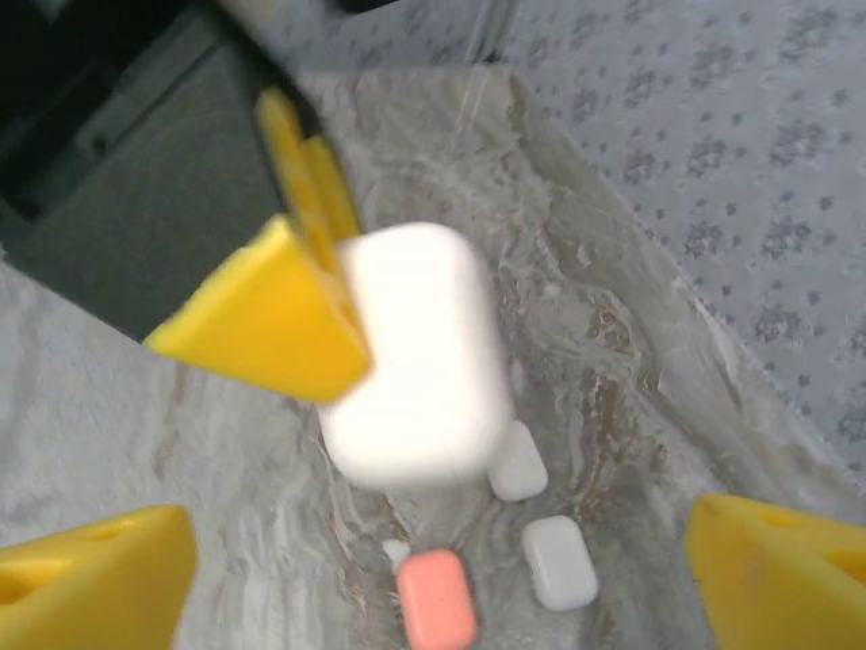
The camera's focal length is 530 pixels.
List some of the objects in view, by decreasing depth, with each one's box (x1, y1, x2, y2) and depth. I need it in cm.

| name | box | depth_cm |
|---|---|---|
| small white eraser | [488, 421, 548, 502] | 38.8 |
| small white eraser | [522, 516, 599, 612] | 36.3 |
| pink eraser | [396, 550, 476, 650] | 32.9 |

